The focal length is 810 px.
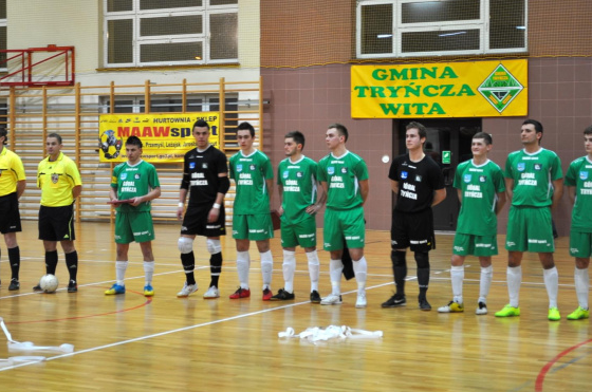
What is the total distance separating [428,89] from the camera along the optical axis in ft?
57.4

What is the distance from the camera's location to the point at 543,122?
1677 cm

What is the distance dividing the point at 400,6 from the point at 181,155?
6189mm

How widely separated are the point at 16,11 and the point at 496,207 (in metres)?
16.6

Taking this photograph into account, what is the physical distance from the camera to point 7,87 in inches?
811

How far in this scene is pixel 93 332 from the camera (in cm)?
694

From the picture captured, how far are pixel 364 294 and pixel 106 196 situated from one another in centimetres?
1303

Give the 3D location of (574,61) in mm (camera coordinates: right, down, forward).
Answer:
(5628, -2713, 16438)

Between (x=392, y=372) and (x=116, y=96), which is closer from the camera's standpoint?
(x=392, y=372)

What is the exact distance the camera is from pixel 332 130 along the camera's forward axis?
27.3ft

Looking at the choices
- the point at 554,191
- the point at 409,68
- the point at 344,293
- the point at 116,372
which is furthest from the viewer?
the point at 409,68

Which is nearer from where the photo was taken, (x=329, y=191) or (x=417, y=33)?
(x=329, y=191)

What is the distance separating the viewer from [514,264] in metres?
7.73

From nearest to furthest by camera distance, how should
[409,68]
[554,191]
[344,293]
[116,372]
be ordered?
[116,372] → [554,191] → [344,293] → [409,68]

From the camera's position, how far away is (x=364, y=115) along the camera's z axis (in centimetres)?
1806

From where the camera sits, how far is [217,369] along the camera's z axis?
5.62m

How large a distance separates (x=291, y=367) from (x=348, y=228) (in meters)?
2.72

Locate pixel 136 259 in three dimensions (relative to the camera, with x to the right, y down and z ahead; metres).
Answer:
(-2.48, 0.99, 12.66)

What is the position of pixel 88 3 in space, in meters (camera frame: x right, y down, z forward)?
(-5.18, -4.79, 20.18)

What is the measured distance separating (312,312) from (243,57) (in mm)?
12041

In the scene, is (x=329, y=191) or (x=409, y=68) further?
(x=409, y=68)

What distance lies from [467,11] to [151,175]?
34.2 feet

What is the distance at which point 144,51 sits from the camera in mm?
20089
